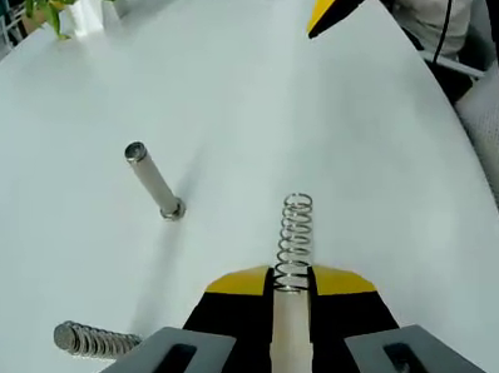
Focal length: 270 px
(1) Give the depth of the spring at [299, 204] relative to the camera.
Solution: 16 cm
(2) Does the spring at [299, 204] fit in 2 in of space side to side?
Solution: yes
